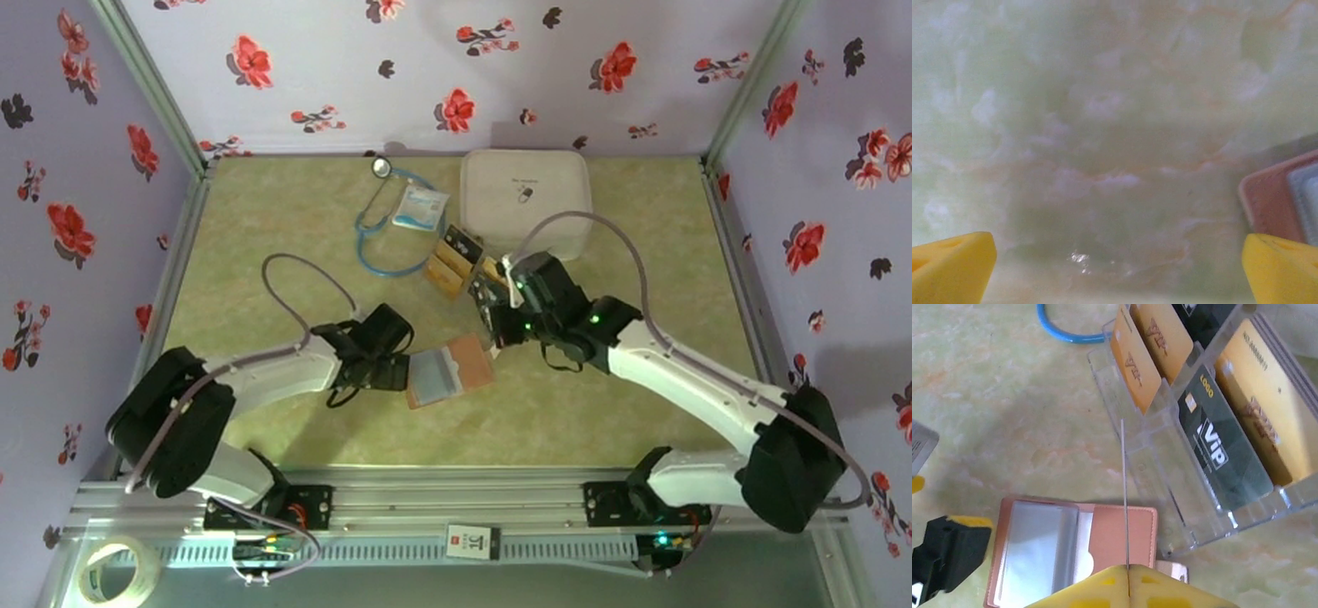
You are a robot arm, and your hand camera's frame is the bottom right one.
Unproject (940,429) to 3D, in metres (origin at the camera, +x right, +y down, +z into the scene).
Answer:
(-0.209, -0.032, 0.351)

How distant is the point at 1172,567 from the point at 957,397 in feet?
1.037

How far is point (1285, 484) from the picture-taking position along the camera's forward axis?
0.149m

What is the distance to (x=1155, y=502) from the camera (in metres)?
0.252

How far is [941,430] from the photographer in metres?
0.350

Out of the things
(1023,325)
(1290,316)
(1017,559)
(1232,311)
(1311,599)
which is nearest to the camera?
(1232,311)

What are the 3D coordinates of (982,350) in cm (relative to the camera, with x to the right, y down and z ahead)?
(-16.6, -13.1, 36.8)

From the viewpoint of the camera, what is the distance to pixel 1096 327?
326 millimetres

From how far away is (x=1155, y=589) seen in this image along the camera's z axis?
72mm

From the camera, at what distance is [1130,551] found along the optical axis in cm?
24.2

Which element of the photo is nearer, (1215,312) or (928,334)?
(1215,312)

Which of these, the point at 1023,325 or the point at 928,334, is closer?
the point at 1023,325

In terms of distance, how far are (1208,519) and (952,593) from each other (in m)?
0.259

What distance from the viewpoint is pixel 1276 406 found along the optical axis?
14.7cm

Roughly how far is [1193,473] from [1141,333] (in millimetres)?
123

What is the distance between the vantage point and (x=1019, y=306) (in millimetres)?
372

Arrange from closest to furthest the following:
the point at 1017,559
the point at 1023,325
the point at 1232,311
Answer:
the point at 1232,311
the point at 1017,559
the point at 1023,325

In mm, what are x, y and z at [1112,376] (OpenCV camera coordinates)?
(-2, -83, 302)

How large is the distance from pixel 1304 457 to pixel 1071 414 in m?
0.221

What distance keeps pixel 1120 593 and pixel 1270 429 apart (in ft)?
0.414

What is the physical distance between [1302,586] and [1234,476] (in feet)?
0.368

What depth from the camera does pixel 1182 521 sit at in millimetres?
241

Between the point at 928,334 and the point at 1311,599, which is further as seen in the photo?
the point at 928,334
